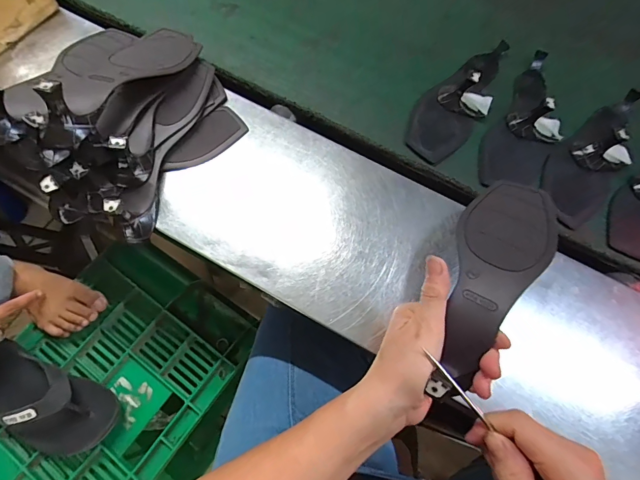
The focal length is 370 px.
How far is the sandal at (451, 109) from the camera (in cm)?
48.1
